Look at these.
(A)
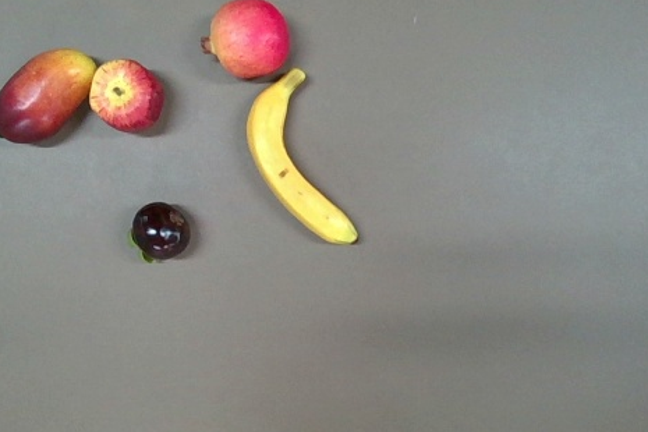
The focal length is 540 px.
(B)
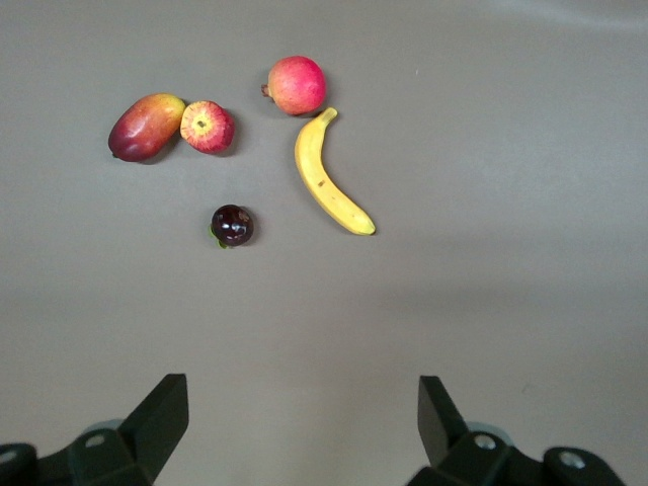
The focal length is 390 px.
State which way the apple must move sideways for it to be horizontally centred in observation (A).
right
